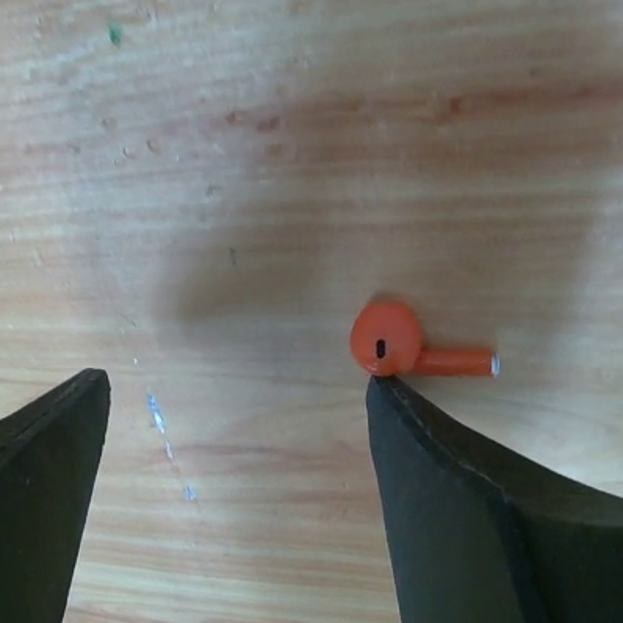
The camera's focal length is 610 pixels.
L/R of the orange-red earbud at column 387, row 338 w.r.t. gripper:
Right
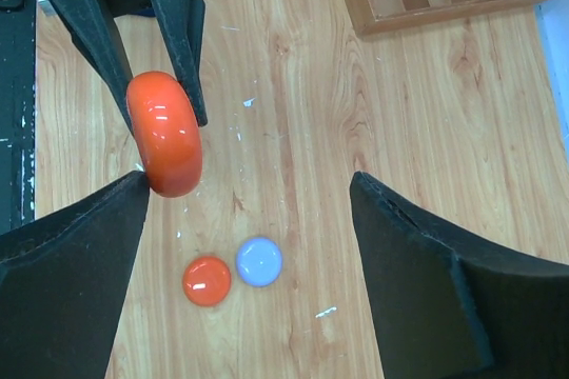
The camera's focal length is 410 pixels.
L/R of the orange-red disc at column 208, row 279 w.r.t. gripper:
Left
